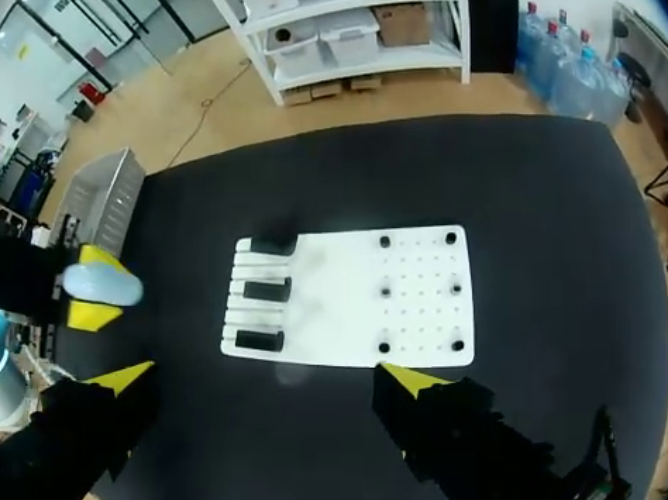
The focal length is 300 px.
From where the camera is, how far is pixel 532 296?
29.2 cm

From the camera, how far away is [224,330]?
13.76 inches

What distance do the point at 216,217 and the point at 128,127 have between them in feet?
8.872

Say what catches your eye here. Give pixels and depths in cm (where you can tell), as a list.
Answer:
- board (353, 337): 31.5 cm
- grey box (106, 189)

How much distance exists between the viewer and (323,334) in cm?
32.3

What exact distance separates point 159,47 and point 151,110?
123.5cm

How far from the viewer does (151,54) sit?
243.0 cm

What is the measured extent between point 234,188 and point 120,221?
253mm

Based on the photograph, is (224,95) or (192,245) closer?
(192,245)

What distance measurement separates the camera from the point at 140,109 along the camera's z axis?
2260 millimetres

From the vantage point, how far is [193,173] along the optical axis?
0.493 metres

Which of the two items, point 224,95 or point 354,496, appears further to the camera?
point 224,95

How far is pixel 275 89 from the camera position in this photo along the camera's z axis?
5.108ft

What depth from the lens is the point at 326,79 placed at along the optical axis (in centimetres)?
148.5

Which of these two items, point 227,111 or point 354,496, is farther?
point 227,111

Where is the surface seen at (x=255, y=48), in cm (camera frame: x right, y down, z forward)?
(-35.9, -108.7, 129.1)

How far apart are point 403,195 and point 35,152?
4708mm

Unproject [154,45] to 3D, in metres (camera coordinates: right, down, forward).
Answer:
(-1.957, -2.502, 2.434)
